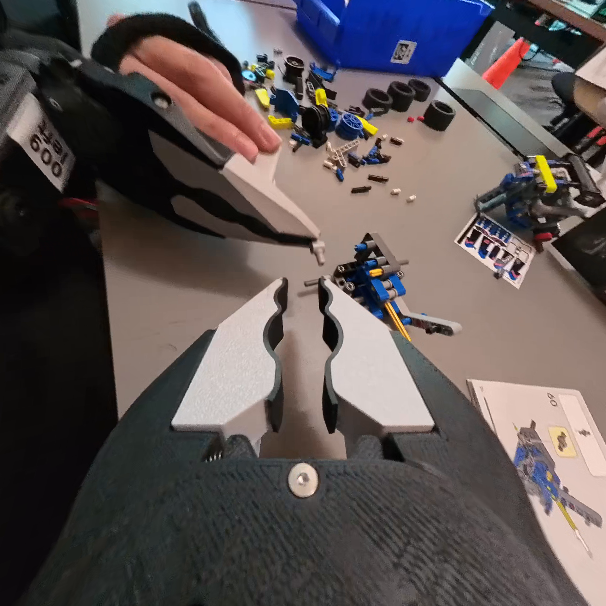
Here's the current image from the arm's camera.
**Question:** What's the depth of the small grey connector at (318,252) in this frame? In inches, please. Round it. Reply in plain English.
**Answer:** The camera sees the small grey connector at (318,252) at a depth of 6 in.

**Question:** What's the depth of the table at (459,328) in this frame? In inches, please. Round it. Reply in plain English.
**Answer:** The camera sees the table at (459,328) at a depth of 6 in.

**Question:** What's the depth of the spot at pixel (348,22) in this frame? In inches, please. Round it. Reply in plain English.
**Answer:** The camera sees the spot at pixel (348,22) at a depth of 15 in.

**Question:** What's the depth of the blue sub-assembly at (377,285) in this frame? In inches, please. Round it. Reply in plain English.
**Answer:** The camera sees the blue sub-assembly at (377,285) at a depth of 7 in.

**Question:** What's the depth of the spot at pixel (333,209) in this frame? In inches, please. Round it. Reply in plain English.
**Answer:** The camera sees the spot at pixel (333,209) at a depth of 10 in.

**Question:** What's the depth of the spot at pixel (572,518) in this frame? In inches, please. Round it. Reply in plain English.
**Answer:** The camera sees the spot at pixel (572,518) at a depth of 6 in.

